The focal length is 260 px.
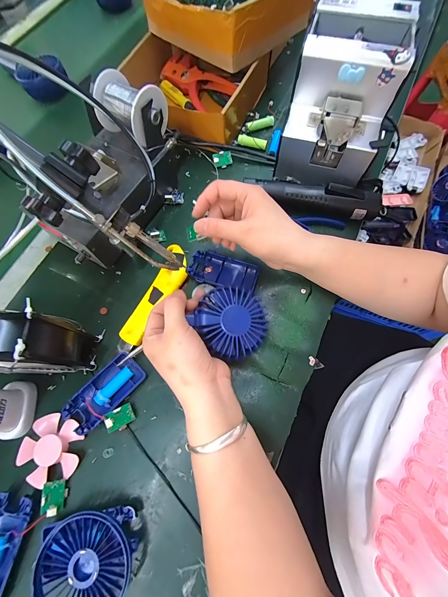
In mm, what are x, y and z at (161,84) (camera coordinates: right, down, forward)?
(-119, -407, 486)

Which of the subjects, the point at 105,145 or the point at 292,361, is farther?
the point at 105,145

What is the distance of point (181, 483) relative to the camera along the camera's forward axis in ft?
0.915

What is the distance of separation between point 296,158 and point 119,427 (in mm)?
417

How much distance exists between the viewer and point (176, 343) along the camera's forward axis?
242 mm

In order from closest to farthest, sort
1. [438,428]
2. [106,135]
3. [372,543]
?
[372,543]
[438,428]
[106,135]

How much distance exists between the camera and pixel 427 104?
1.138 metres

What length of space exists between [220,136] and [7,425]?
47.2cm

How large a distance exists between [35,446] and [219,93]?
60.4 centimetres

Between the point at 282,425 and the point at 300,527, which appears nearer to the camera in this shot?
the point at 300,527

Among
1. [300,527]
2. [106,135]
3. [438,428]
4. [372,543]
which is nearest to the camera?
[372,543]

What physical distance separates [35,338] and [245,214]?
0.244 meters

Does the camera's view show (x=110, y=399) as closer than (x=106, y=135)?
Yes

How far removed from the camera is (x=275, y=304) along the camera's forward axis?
0.347 m

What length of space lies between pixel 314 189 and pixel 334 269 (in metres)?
0.139

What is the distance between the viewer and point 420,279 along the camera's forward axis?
0.311 m

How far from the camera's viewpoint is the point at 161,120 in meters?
0.321

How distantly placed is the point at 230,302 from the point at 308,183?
0.808ft

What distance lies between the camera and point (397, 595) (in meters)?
0.156

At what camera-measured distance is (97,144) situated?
359 mm

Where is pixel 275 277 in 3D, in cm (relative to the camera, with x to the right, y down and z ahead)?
(7.1, -2.9, 35.2)

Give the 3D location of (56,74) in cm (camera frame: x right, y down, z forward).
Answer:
(-16.6, -22.2, 25.3)

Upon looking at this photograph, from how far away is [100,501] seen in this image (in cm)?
27.9
